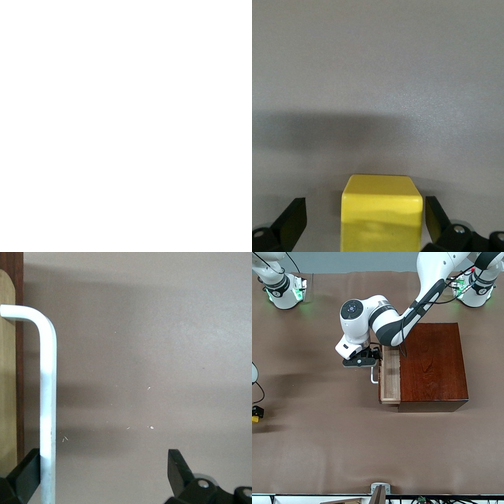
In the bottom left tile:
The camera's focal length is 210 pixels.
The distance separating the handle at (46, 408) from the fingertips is 7 cm.
